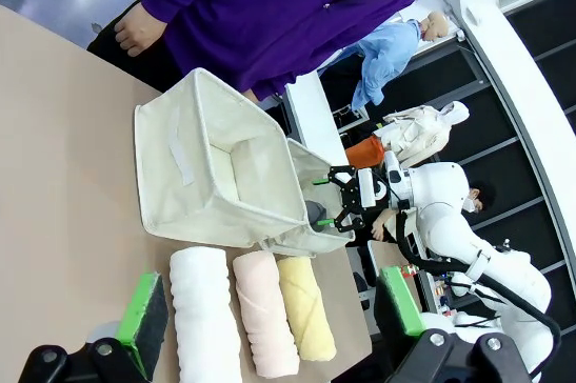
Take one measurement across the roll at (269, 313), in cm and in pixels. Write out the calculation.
Actual span ≈ 7.2 cm
Opposite edges: (242, 320), (284, 310)
Apparent span = sqrt((284 - 242)^2 + (320 - 310)^2) = 43 px
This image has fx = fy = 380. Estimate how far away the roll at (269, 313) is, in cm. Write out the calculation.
Depth = focal length * actual span / apparent span = 380 * 7.2 / 43 = 63.6 cm
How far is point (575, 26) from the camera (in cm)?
341.1
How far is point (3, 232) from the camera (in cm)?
32.3
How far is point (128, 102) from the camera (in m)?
0.58
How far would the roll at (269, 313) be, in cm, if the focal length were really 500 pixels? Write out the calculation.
Depth = focal length * actual span / apparent span = 500 * 7.2 / 43 = 83.7 cm
